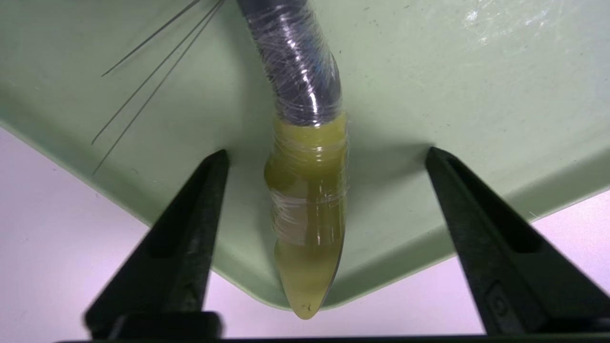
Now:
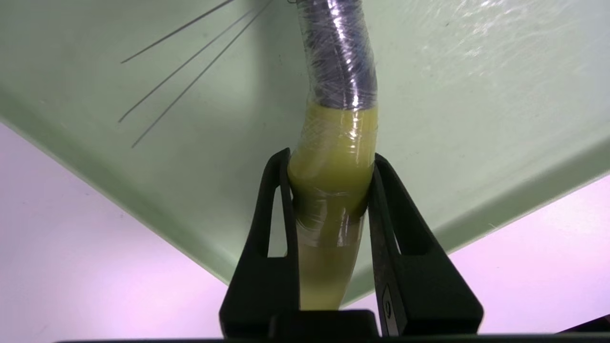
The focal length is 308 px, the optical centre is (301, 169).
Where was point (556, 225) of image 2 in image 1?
[605, 213]
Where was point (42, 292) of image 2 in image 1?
[15, 279]
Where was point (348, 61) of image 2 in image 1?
moved
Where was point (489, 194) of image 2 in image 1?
[531, 177]
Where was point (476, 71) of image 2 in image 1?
[538, 18]
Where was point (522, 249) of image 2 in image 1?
[559, 240]
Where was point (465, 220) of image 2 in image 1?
hidden
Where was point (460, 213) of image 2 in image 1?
hidden
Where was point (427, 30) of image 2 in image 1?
out of view
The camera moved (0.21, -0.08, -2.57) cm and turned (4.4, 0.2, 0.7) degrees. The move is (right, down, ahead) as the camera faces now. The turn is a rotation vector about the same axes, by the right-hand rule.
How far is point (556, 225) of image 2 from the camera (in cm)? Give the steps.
Same point in image 1: (605, 213)
Lens distortion: small
Without the rotation = (605, 213) rotated by (-4.4, -0.2, -0.7) degrees = (608, 233)
Shift in x = 608 - 556 = 52 px
Pixels from centre = 608 - 301 = 307 px
Depth = (focal length * move right - pixels from centre * move ahead) / shift = (308 * 0.21 - 307 * (-2.57)) / 52 = (64.68 - (-788.99)) / 52 = 853.67 / 52 = 16.4 cm
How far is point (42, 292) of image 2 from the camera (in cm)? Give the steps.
Same point in image 1: (15, 279)
Lens distortion: small
Without the rotation = (15, 279) rotated by (-4.4, -0.2, -0.7) degrees = (5, 311)
Shift in x = 5 - 42 = -37 px
Pixels from centre = 5 - 301 = -296 px
Depth = (focal length * move right - pixels from centre * move ahead) / shift = (308 * 0.21 - (-296) * (-2.57)) / (-37) = (64.68 - 760.72) / (-37) = -696.04 / (-37) = 18.8 cm
